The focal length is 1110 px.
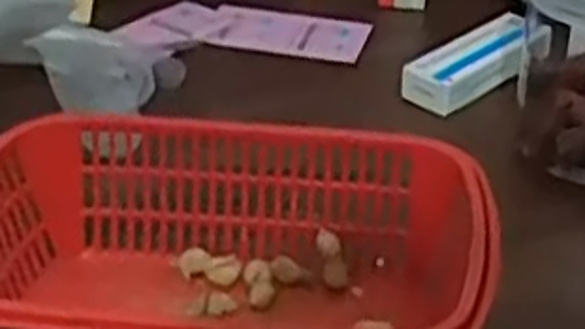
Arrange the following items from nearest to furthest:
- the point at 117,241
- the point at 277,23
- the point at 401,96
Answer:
the point at 117,241 < the point at 401,96 < the point at 277,23

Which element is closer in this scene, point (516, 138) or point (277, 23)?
point (516, 138)

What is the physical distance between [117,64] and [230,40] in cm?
9.0

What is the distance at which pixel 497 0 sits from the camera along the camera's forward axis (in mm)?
707

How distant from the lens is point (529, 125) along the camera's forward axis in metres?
0.545

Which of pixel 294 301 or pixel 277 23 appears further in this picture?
pixel 277 23

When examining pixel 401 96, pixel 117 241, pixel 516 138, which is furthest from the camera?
pixel 401 96

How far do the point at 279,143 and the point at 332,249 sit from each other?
0.161 feet

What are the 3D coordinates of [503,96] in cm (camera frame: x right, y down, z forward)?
(11.3, -3.6, 58.7)

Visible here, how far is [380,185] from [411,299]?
0.049 m

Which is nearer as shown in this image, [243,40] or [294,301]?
[294,301]

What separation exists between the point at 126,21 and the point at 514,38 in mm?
234

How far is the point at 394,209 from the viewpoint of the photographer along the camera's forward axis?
46.1cm

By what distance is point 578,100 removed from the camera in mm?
538

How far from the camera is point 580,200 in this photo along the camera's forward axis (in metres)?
0.527

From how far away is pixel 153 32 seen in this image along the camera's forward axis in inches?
26.07

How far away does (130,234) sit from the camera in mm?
485

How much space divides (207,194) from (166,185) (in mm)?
18

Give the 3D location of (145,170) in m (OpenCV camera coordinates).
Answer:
(-0.062, 0.002, 0.474)

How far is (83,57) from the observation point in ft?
1.903

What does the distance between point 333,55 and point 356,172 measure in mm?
194

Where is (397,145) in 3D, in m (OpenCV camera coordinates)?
(0.043, -0.008, 0.450)

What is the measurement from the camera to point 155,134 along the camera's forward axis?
1.533 ft
